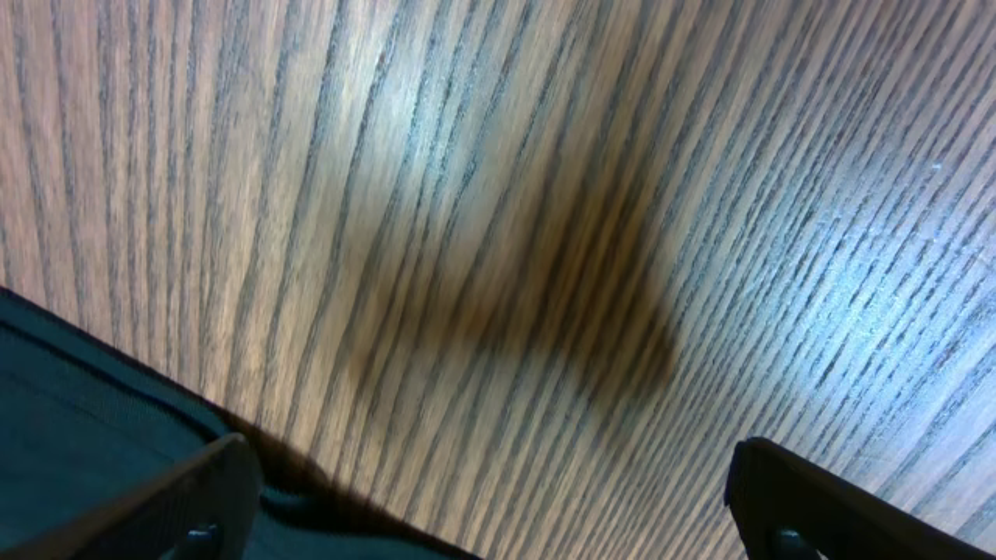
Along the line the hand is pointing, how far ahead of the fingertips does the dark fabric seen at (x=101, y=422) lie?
4.4 centimeters
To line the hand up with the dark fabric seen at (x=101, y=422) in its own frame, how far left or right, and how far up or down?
Left: 11.6 centimeters / down: 2.9 centimeters
